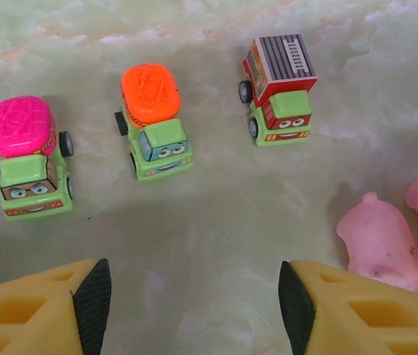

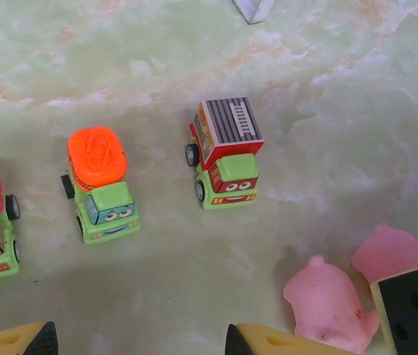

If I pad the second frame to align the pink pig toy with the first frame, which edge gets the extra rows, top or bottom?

Bottom

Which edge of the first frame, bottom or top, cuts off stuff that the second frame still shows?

Top

